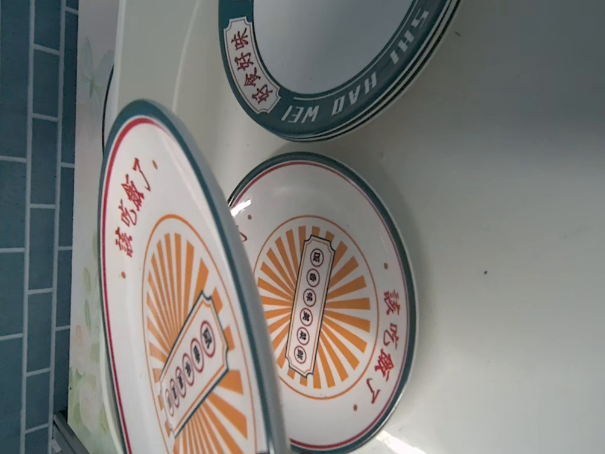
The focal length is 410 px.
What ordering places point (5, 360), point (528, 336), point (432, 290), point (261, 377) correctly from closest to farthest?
1. point (261, 377)
2. point (528, 336)
3. point (432, 290)
4. point (5, 360)

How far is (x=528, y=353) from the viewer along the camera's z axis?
0.618ft

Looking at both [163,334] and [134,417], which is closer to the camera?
[163,334]

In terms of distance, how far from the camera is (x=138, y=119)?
0.437ft

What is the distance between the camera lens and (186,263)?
0.456 feet

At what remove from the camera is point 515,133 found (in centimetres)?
19.3

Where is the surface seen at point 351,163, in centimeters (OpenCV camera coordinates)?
(2.9, -3.5, 25.0)

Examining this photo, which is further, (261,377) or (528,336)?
(528,336)

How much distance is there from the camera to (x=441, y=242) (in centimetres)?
21.5

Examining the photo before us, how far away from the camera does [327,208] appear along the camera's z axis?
0.798 feet

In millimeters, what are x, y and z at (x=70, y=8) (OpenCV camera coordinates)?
(-356, -311, 609)

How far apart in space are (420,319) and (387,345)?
0.077 feet

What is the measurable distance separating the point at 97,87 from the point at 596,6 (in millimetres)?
537

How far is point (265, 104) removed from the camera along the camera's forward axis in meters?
0.27

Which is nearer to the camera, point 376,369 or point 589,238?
point 589,238

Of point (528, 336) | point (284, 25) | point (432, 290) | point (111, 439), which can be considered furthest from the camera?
point (111, 439)

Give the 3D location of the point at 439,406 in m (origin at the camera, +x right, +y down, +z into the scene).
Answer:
(0.071, 0.089, 0.216)

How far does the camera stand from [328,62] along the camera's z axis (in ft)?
0.80

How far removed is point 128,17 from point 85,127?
34.7 centimetres

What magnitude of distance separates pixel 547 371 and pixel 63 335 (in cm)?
70.2

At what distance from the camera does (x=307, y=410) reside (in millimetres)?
254

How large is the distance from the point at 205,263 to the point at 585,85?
0.17 metres

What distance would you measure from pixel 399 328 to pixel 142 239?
0.431 feet
